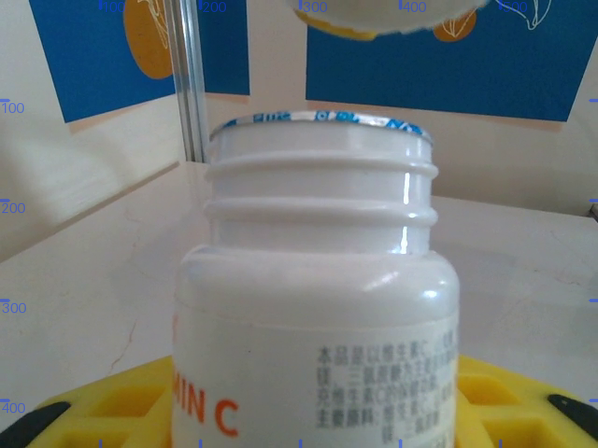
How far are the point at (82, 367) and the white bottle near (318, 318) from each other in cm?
32.8 cm.

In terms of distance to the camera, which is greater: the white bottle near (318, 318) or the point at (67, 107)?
The point at (67, 107).

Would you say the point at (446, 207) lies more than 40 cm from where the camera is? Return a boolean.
True

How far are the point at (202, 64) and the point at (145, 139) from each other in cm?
18.7 cm.

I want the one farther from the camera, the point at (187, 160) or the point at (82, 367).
The point at (187, 160).

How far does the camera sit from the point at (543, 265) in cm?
43.2 cm.

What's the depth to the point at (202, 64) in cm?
70.0 cm.

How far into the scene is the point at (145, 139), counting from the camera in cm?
64.2 cm.

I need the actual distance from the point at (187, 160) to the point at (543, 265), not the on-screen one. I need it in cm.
64.9 cm.

